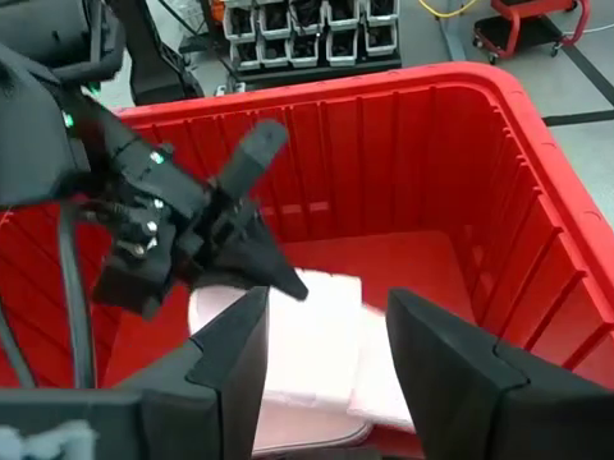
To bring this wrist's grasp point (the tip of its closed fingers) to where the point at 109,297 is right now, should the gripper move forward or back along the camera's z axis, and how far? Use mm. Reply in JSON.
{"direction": "forward", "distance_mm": 123}

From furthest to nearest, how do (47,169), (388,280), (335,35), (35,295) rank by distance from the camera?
1. (335,35)
2. (388,280)
3. (35,295)
4. (47,169)

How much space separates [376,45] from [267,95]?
193.4 centimetres

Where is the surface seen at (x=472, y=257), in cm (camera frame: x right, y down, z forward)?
(16.3, 2.7, 41.8)

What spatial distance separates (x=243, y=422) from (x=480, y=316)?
37.3 cm

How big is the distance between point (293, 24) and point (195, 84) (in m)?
1.63

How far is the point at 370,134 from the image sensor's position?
0.39 meters

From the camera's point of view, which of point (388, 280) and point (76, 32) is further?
point (388, 280)

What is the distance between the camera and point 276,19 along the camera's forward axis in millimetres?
2037

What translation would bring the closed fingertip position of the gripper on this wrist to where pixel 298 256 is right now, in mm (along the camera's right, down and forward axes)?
(-15, 12, 390)

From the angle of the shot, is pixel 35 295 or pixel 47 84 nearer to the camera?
pixel 47 84

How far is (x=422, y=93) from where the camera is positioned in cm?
36.3

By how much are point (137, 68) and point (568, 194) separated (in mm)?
487

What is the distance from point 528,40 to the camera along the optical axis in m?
2.14

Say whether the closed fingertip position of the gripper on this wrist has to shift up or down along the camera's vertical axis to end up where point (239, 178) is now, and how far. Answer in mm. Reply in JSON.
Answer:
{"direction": "up", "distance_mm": 49}

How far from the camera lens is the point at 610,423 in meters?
0.04

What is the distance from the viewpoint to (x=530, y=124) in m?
0.31

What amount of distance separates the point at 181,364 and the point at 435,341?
0.05m

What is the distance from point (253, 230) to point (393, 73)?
203 mm

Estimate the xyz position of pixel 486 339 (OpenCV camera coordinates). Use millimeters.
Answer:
(32, 20, 76)

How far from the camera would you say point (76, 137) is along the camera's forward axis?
0.20 metres

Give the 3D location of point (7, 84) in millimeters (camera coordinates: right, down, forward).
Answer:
(-140, -68, 186)

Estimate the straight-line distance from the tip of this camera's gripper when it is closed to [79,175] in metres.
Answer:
0.16

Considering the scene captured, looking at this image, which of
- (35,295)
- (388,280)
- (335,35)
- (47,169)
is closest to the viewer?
(47,169)

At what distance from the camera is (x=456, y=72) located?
354 millimetres

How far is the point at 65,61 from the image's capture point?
21.8cm

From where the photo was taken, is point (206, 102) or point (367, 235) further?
point (367, 235)
